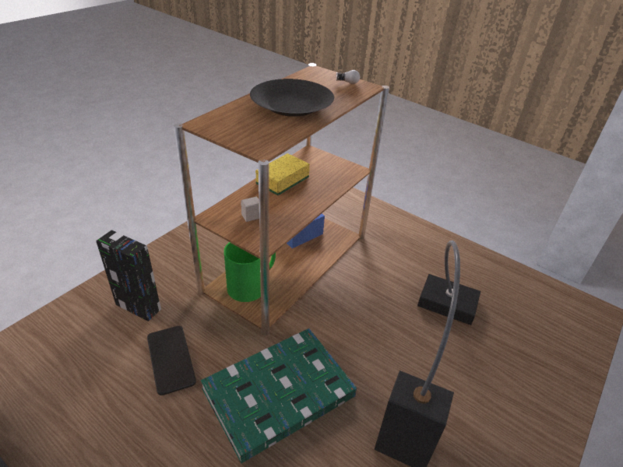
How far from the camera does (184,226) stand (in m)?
1.223

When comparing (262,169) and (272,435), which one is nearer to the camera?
(262,169)

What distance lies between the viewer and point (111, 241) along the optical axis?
0.891 meters

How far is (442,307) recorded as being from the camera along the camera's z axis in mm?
1020

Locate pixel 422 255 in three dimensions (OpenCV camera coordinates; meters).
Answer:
(0.282, 0.056, 1.187)

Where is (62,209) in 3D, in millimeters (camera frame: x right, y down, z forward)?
(-1181, -113, 2219)

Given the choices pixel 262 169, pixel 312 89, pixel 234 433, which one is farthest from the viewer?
pixel 312 89

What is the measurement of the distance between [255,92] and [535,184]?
7.300 feet

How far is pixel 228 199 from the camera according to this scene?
0.977m

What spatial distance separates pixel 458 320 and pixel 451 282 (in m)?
0.091

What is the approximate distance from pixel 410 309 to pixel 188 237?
580 mm

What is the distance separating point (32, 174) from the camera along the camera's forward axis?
7.973 feet

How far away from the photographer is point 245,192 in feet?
3.281

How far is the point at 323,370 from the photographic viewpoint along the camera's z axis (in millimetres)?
878

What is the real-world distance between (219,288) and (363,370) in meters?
0.369

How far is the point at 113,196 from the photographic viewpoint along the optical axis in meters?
2.323

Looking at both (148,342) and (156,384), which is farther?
(148,342)
